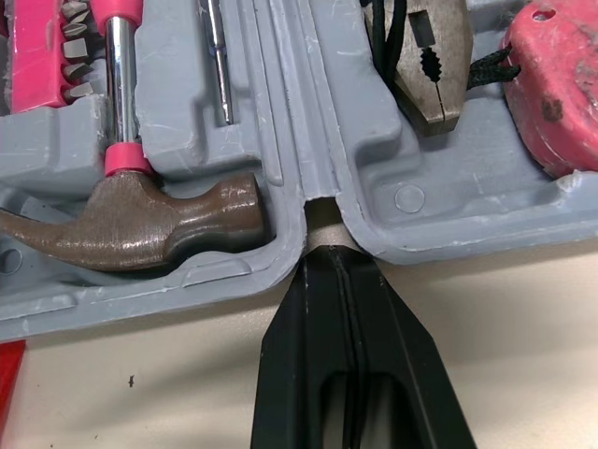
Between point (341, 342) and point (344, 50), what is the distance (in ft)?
0.248

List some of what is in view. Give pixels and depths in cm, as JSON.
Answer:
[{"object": "red tape measure", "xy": [557, 84], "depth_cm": 8.2}, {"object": "brown-headed steel hammer", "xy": [131, 224], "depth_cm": 9.5}]

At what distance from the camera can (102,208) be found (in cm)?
9.8

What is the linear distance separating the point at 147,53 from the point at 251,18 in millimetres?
33

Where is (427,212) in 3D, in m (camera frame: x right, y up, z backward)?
(0.034, 0.003, -0.095)

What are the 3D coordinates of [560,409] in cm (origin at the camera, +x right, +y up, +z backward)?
(6.2, -4.4, -8.5)

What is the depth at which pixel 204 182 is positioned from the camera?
102 millimetres

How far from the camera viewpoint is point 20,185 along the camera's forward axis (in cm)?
10.5

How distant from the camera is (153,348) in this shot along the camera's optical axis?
0.103m

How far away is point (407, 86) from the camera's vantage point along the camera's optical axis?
93 millimetres

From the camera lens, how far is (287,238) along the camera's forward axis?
8.5 cm

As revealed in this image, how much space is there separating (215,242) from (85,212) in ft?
0.129

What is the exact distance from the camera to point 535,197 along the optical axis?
8.4cm

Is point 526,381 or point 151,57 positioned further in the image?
point 151,57

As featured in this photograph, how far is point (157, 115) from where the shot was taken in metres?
0.101

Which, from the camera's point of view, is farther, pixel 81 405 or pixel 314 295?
pixel 81 405
